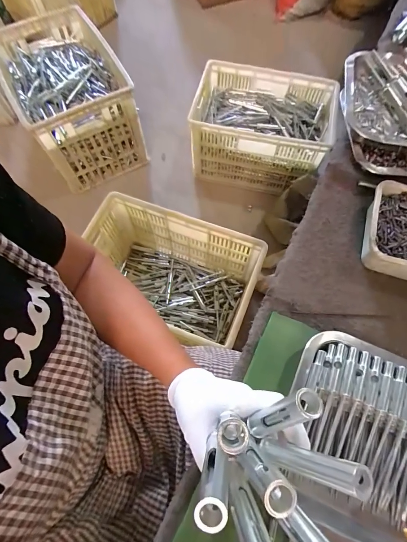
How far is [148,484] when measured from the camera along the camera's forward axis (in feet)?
1.361

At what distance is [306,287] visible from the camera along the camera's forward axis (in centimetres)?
37.0

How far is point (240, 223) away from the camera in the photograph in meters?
1.120

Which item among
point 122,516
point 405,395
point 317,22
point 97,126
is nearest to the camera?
point 405,395

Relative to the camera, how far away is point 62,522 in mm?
356

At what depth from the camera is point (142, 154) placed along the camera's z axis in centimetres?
110.7

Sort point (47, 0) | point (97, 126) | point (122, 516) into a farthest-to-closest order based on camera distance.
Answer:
point (47, 0) → point (97, 126) → point (122, 516)

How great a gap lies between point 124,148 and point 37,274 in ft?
3.072

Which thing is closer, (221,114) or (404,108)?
(404,108)

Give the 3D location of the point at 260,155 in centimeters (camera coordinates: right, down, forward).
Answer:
(19.6, -39.0, 99.5)

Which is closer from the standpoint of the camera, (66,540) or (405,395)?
(405,395)

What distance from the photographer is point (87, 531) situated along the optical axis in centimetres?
36.8

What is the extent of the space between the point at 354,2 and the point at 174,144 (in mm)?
1085

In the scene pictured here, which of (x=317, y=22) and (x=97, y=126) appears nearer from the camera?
(x=97, y=126)

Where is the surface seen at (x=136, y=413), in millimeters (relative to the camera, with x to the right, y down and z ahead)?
(-103, 221, 420)

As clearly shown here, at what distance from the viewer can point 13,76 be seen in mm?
1030

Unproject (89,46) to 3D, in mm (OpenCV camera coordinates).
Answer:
(-395, -772, 1055)

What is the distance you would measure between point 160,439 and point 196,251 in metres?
0.590

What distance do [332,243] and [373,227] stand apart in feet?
0.174

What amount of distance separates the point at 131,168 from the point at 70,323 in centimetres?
99.7

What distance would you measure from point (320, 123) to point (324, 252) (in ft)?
2.733

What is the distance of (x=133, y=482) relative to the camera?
1.375 ft

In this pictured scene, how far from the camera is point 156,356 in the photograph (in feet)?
1.071
